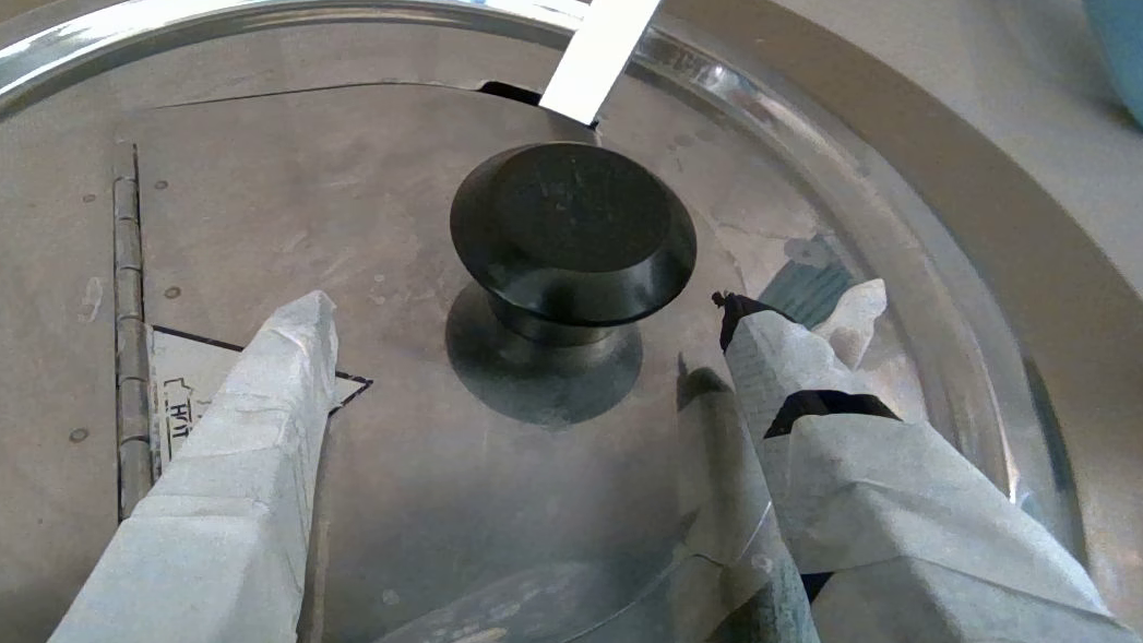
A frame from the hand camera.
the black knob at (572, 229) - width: 4.0 centimetres
